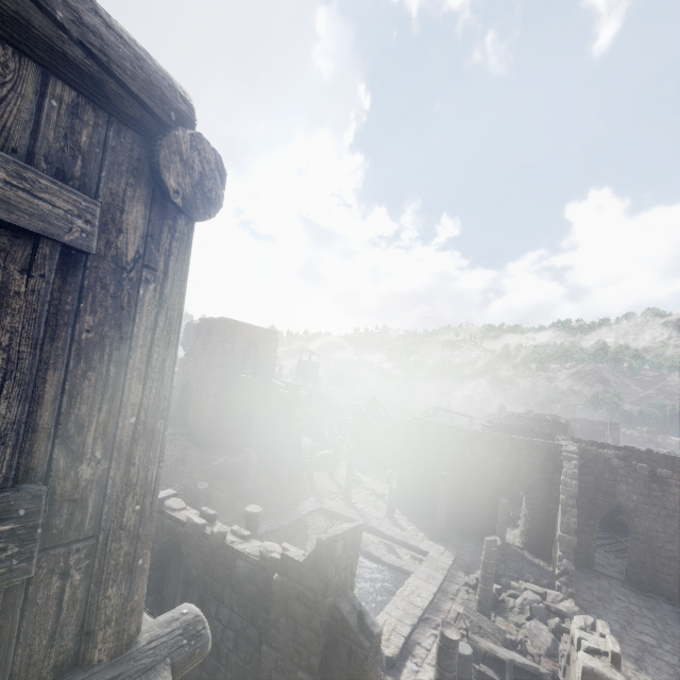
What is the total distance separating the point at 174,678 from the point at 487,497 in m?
25.6

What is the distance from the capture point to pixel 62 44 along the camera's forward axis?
1.29m

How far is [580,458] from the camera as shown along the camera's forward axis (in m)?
20.7

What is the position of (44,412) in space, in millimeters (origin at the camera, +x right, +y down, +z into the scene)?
(-1154, 284, 1326)

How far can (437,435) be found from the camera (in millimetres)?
25422

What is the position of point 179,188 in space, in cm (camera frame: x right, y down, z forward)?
(-81, -76, 171)

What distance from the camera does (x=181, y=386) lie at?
99.8ft

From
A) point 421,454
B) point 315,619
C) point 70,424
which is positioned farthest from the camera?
point 421,454

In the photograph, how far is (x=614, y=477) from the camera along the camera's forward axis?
65.5 ft

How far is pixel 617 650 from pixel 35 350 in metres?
11.3

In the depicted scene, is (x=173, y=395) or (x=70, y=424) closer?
(x=70, y=424)

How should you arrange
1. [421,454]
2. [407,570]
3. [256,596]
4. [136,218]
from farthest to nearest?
[421,454], [407,570], [256,596], [136,218]

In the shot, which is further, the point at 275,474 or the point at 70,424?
the point at 275,474

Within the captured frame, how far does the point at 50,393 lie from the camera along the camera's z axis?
134cm

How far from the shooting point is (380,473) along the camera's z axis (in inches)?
1364

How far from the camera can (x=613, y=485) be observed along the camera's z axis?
19.9 m

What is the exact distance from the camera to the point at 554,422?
5159cm

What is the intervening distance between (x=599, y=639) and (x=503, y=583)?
9.37 m

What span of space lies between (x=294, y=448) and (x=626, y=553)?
24484mm

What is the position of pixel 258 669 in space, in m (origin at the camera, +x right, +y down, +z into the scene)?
(-1.82, 7.37, 7.59)

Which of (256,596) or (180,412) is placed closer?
(256,596)

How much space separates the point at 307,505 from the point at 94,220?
24.1 m

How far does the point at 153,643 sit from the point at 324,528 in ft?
67.3
